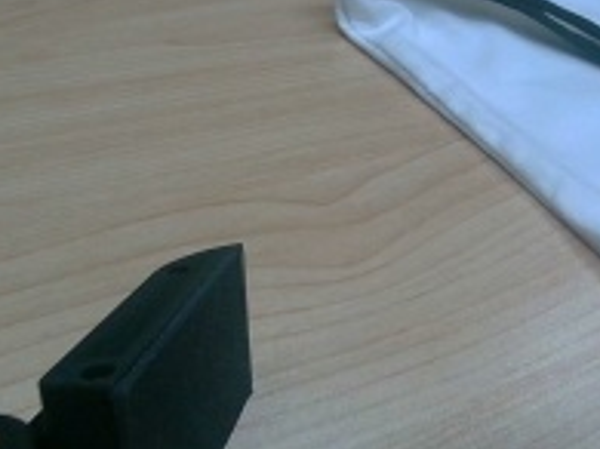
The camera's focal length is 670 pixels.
- Where along the depth axis is the spot at 13,201, counting from the camera? I need it in inches.
- roughly 7.8in
- What's the distance between the spot at 472,84 and the spot at 204,78? I need it in inches.
- roughly 3.7in
- Depth check: which is nearer the camera, the spot at 266,173 or the spot at 204,78?
- the spot at 266,173
- Say which is nearer to the lens: the spot at 293,143 or the spot at 567,13.
- the spot at 293,143
- What distance separates the spot at 41,35 from the camera? I need it in inches.
- roughly 10.6in
- Need depth of the spot at 472,84 from the camera. I need it in inches.
- roughly 9.0in
